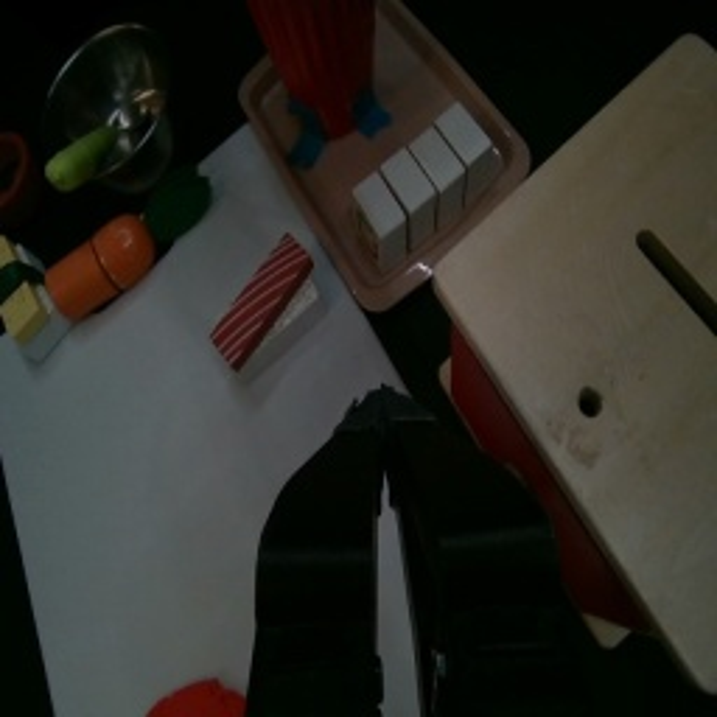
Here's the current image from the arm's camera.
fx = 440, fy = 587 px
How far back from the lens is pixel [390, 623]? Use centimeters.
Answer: 27.6 centimetres
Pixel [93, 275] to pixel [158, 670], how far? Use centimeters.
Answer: 23.8 centimetres
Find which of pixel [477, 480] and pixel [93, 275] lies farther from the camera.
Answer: pixel [93, 275]
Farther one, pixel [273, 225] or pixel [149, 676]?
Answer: pixel [273, 225]
